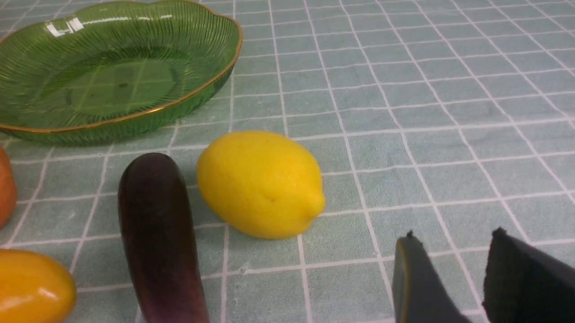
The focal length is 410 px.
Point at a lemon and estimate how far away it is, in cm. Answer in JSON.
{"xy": [261, 184], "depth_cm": 23.2}
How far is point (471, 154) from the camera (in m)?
0.322
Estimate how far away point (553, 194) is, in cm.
28.8
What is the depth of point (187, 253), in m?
0.224
